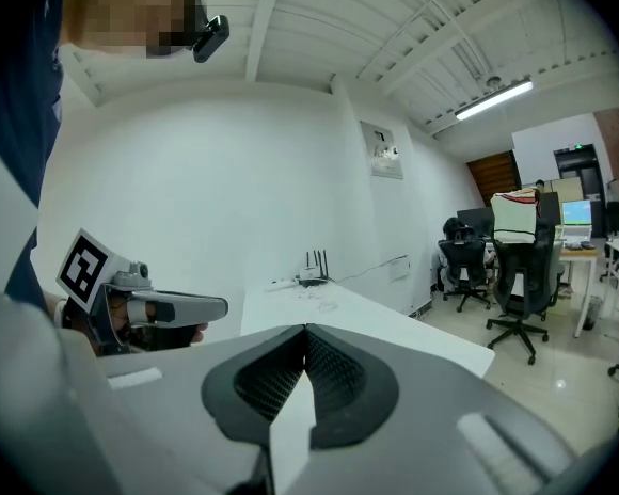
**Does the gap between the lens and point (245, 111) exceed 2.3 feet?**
yes

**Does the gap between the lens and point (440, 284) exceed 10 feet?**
no

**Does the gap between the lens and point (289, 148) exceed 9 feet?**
no

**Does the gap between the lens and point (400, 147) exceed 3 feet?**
yes

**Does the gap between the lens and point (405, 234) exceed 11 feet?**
no

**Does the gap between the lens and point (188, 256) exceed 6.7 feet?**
no

